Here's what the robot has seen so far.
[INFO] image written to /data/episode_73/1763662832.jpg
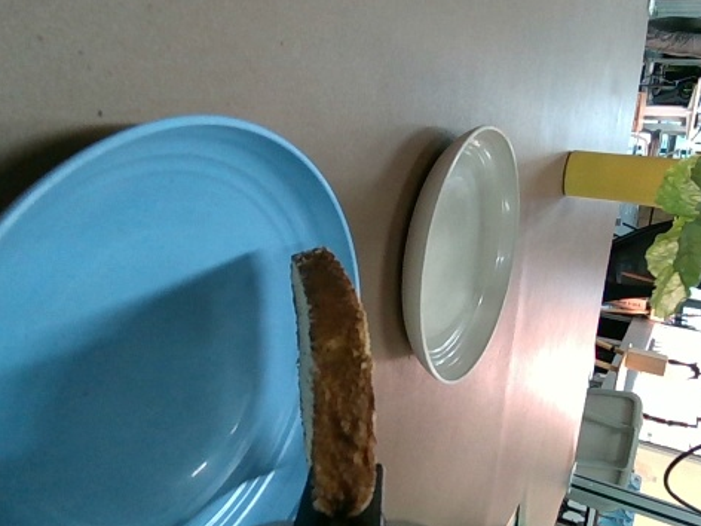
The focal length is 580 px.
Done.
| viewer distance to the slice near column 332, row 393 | 5.2 inches |
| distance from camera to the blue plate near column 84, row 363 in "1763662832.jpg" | 7.6 inches |
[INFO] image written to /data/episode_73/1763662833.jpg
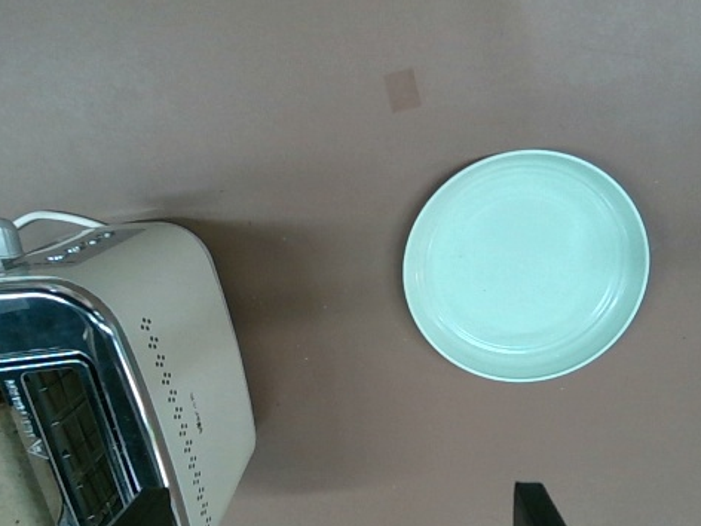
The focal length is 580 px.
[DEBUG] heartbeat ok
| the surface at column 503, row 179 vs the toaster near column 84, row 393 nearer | the toaster near column 84, row 393 |
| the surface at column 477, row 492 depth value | 22.0 inches |
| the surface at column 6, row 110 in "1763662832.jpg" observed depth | 6.6 inches |
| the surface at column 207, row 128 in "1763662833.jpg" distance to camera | 19.0 inches |
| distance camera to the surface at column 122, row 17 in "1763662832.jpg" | 7.6 inches |
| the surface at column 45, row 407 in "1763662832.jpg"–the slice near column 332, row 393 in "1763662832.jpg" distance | 4.2 inches |
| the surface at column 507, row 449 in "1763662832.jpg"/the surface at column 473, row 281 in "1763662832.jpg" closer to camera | the surface at column 473, row 281 in "1763662832.jpg" |
